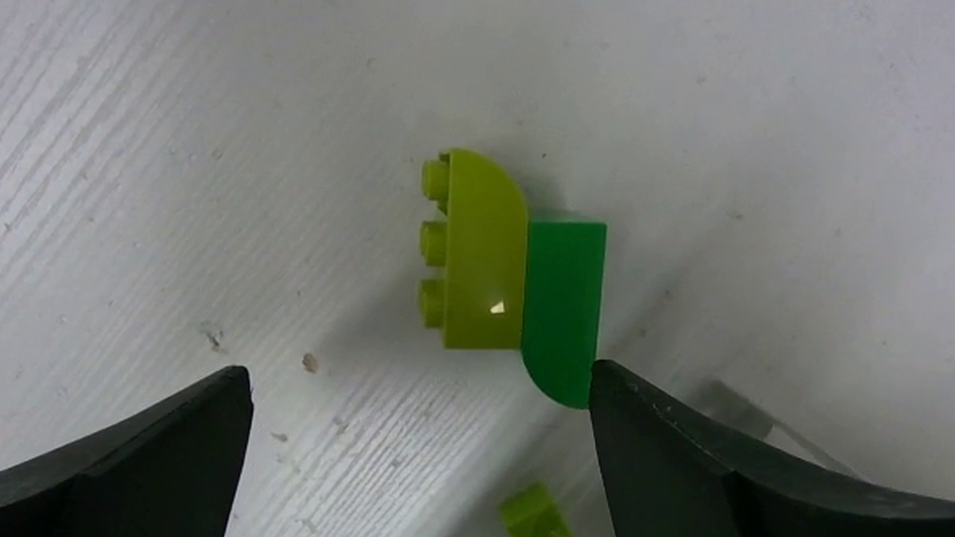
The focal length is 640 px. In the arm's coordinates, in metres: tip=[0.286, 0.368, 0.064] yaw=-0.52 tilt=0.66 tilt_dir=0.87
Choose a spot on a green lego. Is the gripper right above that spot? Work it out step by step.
Green lego: pixel (533, 520)
Spot straight below the gripper: (407, 335)
Gap right in the picture ≈ 0.035 m
Gap up in the picture ≈ -0.057 m
Picture right, in the arm's axes = (cos(yaw), sin(yaw)) = (cos(-0.52), sin(-0.52)) = (0.868, -0.497)
Picture up, in the arm's axes = (-sin(yaw), cos(yaw)) = (0.497, 0.868)
Move = gap right * picture right + gap up * picture up = 0.035 * (0.868, -0.497) + (-0.057) * (0.497, 0.868) = (0.002, -0.067) m
New position = tip + move = (0.286, 0.368) + (0.002, -0.067) = (0.288, 0.301) m
Length of the move = sqrt(0.002^2 + (-0.067)^2) = 0.067 m
Lined up (within 0.02 m)? 0.067 >= 0.02, so no
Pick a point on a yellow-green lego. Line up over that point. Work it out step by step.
Yellow-green lego: pixel (476, 249)
Spot straight below the gripper: (407, 335)
Gap right in the picture ≈ 0.014 m
Gap up in the picture ≈ 0.029 m
Picture right, in the arm's axes = (cos(yaw), sin(yaw)) = (cos(-0.52), sin(-0.52)) = (0.868, -0.497)
Picture up, in the arm's axes = (-sin(yaw), cos(yaw)) = (0.497, 0.868)
Move = gap right * picture right + gap up * picture up = 0.014 * (0.868, -0.497) + 0.029 * (0.497, 0.868) = (0.027, 0.018) m
New position = tip + move = (0.286, 0.368) + (0.027, 0.018) = (0.313, 0.386) m
Length of the move = sqrt(0.027^2 + 0.018^2) = 0.032 m
Lined up before the move (within 0.02 m)? 0.032 >= 0.02, so no
